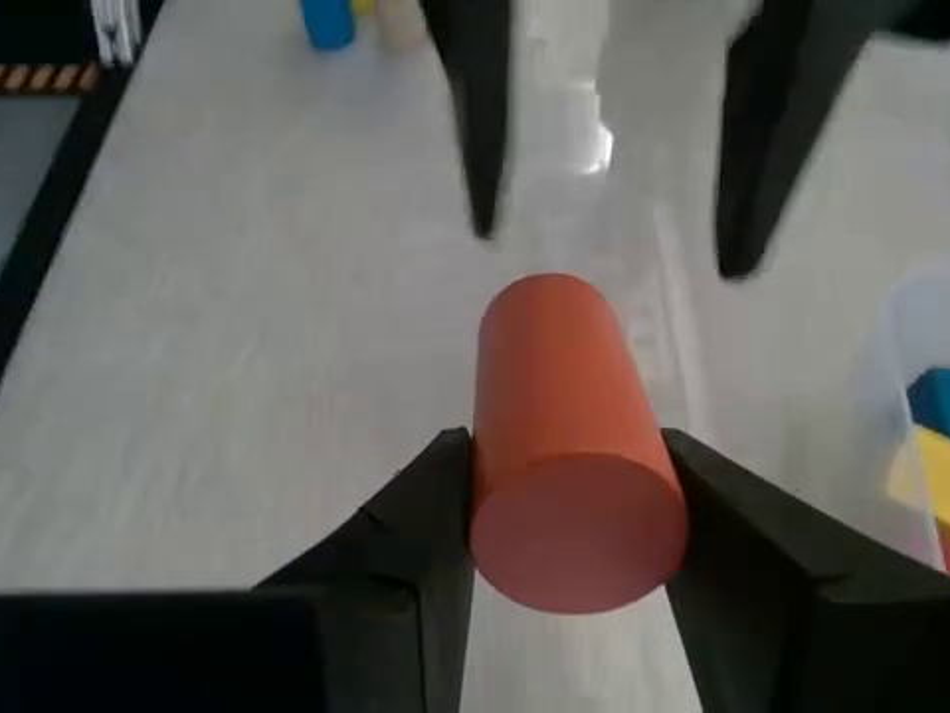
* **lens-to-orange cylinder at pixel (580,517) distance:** 8 cm.
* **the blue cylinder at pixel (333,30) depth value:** 39 cm.
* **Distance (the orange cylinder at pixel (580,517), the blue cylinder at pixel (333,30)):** 39 cm.
